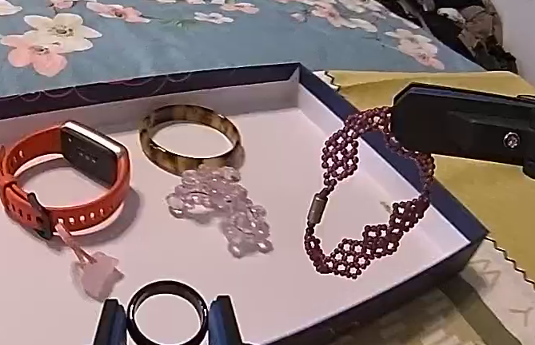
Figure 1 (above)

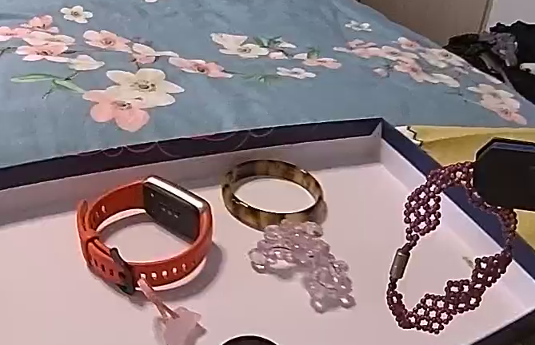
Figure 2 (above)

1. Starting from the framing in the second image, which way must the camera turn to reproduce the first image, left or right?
Right.
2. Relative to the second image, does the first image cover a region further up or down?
Down.
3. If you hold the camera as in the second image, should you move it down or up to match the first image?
Down.
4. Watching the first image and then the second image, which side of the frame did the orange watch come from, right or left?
Left.
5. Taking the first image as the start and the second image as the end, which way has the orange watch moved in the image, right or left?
Right.
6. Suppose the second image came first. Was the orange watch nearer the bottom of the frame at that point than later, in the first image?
Yes.
